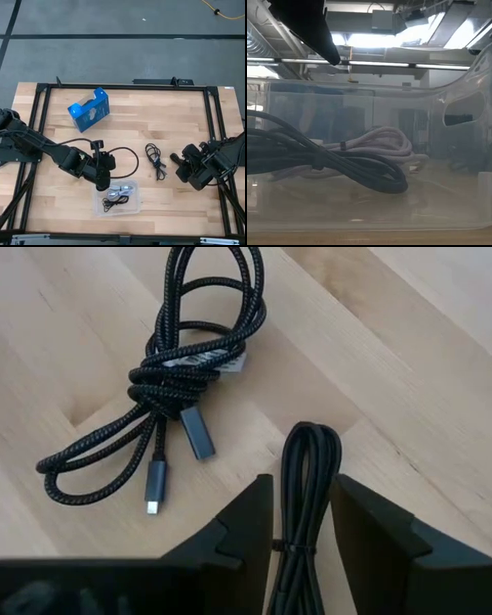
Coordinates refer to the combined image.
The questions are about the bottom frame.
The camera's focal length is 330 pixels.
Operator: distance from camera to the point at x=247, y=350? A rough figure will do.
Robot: 223mm
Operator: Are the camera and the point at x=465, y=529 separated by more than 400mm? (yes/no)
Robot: no
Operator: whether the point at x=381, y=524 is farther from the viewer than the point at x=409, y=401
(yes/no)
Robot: no
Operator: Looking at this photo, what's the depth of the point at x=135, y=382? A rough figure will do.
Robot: 195mm
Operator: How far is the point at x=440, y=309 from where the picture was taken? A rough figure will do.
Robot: 220mm
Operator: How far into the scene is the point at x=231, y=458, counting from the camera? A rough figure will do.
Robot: 205mm
